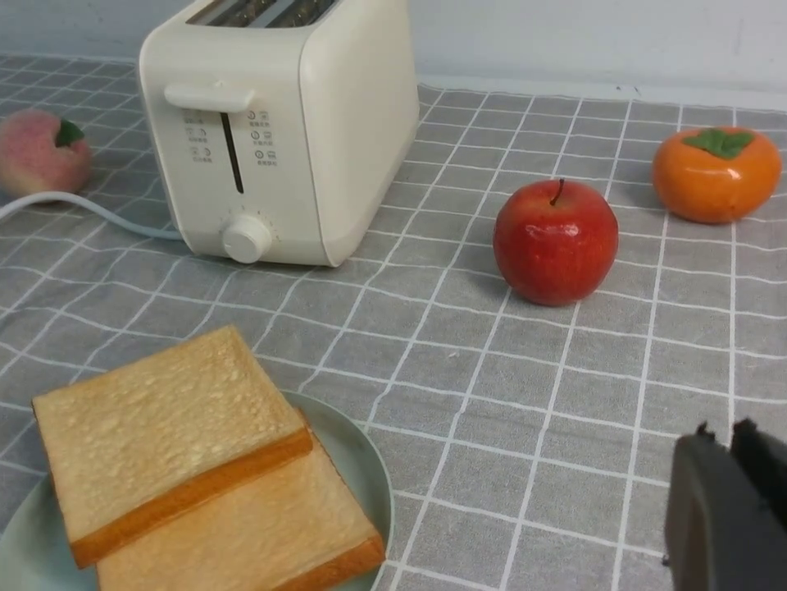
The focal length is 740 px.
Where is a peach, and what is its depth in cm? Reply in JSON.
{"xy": [38, 144], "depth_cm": 60.6}
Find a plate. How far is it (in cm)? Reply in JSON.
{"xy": [34, 565], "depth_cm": 35.7}
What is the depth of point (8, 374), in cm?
47.7
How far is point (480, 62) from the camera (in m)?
0.820
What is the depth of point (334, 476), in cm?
36.1
